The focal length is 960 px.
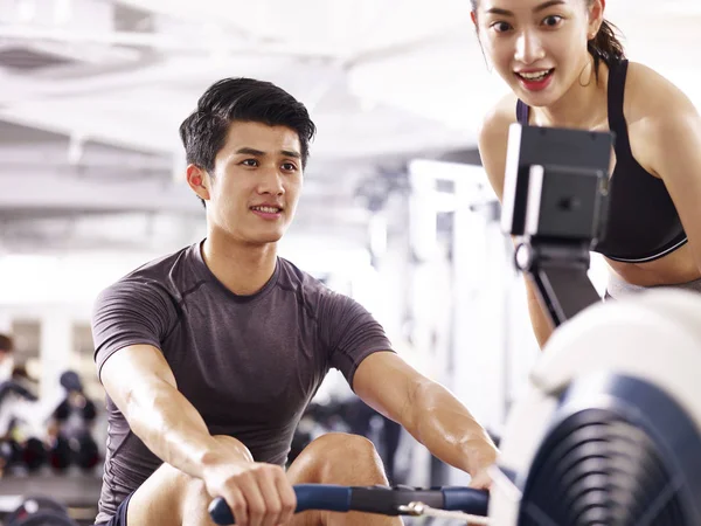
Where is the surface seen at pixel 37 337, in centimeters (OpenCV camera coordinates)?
(-380, 90, 1165)

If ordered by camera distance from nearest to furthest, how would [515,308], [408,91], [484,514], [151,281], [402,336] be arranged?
[484,514]
[151,281]
[408,91]
[515,308]
[402,336]

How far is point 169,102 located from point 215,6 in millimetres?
2332

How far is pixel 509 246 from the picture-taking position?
22.0ft

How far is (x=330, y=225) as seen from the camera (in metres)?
11.0

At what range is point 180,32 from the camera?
16.9 ft

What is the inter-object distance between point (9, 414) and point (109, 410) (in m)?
5.81

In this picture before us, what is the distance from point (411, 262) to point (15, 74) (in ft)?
10.4

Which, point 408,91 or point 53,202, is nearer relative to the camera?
point 408,91

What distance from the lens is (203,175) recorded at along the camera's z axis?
2.00 meters

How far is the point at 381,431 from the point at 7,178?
14.9 ft

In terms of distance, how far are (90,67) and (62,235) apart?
16.3 feet

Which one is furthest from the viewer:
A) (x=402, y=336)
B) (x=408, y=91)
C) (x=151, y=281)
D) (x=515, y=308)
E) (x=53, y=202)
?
(x=53, y=202)

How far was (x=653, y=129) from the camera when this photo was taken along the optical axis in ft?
4.66

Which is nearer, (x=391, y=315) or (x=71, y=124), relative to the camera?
(x=71, y=124)

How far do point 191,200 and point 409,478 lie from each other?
383 centimetres

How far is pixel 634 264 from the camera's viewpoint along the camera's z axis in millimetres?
1678

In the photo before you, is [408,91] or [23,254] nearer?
[408,91]

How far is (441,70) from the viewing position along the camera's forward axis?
508 cm

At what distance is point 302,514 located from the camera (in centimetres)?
165

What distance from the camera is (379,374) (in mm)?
1787

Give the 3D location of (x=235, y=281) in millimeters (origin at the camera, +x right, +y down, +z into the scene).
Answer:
(-227, 36, 1892)

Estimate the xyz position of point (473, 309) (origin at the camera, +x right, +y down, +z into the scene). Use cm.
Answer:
(88, 33, 686)
